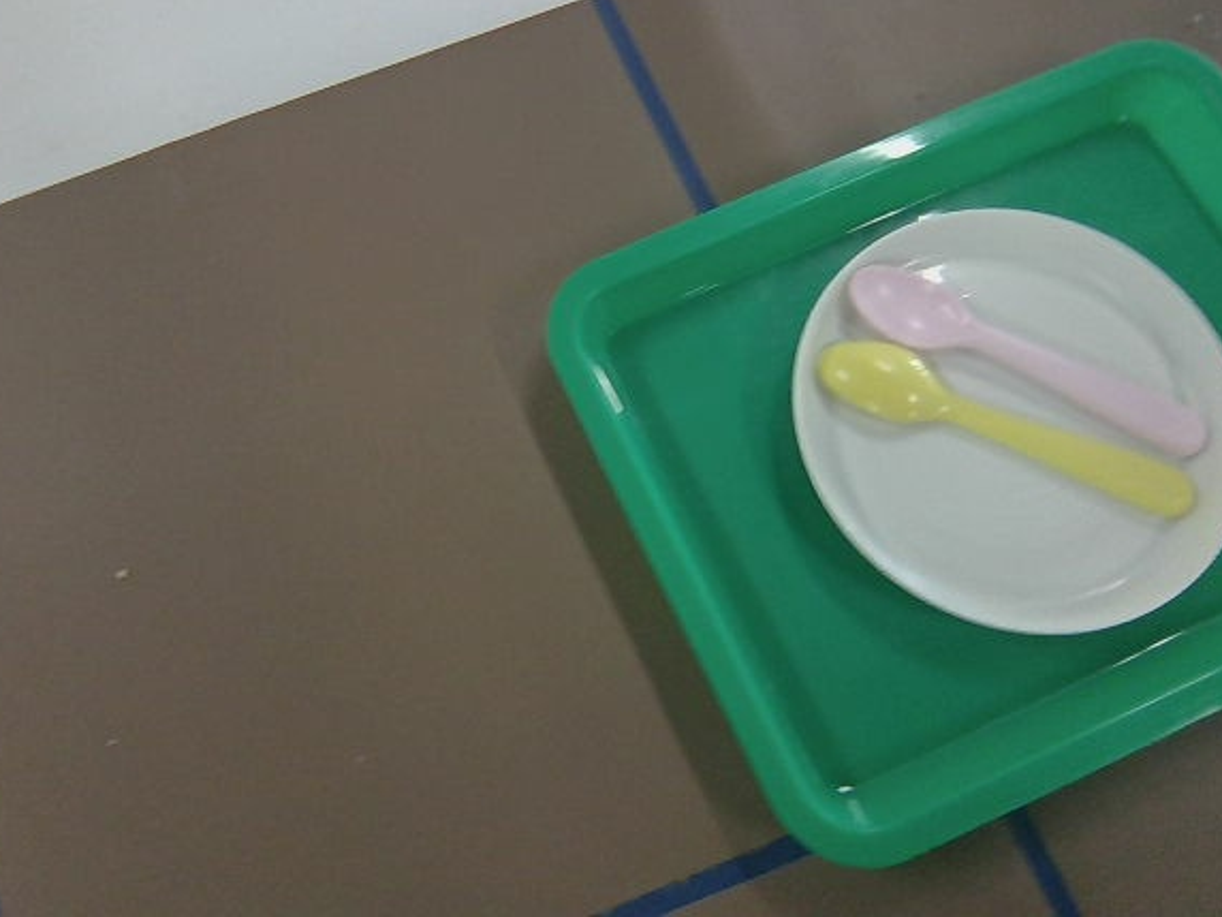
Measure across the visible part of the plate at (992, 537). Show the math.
True size ≈ 18.3 cm
Edge pixels: (1012, 210), (1012, 629)
Size in pixels = 629 - 210 = 419 px
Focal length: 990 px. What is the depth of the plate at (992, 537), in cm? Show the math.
Distance from the camera = focal length · true size / size in pixels = 990 · 18.3 / 419 = 43.2 cm
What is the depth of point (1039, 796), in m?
0.392
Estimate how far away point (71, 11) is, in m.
0.573
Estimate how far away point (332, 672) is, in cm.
41.8
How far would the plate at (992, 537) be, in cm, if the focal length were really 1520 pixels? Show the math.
Distance from the camera = focal length · true size / size in pixels = 1520 · 18.3 / 419 = 66.4 cm
